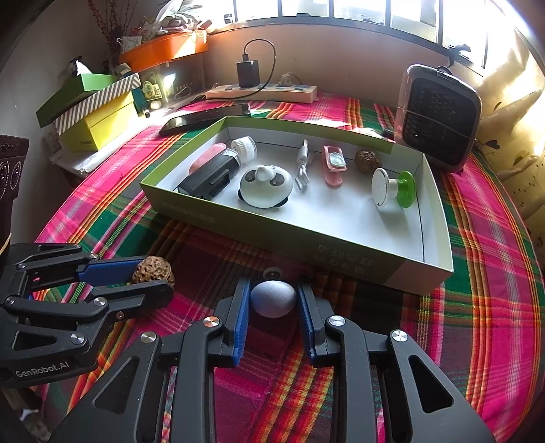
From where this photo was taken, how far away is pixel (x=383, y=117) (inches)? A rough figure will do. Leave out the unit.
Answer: 13
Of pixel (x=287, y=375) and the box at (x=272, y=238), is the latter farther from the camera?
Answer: yes
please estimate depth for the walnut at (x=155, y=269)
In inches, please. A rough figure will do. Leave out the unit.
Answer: 5
